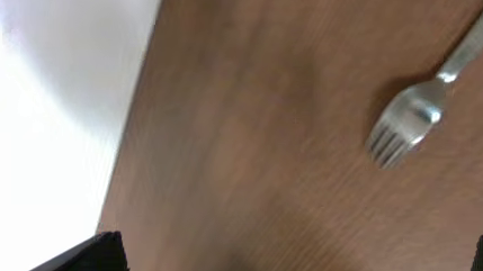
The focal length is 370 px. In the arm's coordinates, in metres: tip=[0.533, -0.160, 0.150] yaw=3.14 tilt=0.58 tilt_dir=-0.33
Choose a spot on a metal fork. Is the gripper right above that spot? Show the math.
Metal fork: at (410, 115)
Going straight down, the gripper lands at: (428, 126)
Gap right in the image ~ -0.011 m
Gap up in the image ~ 0.006 m
Image right, in the arm's axes = (cos(yaw), sin(yaw)) = (cos(3.14), sin(3.14)) = (-1.000, 0.002)
Image up, in the arm's axes = (-sin(yaw), cos(yaw)) = (-0.002, -1.000)
Move = gap right * image right + gap up * image up = -0.011 * (-1.000, 0.002) + 0.006 * (-0.002, -1.000) = (0.011, -0.006) m
Goal = tip + move = (0.533, -0.160) + (0.011, -0.006) = (0.544, -0.166) m
Length of the move = sqrt(0.011**2 + (-0.006)**2) = 0.013 m
Lined up (within 0.02 m)? 0.013 < 0.02, so yes
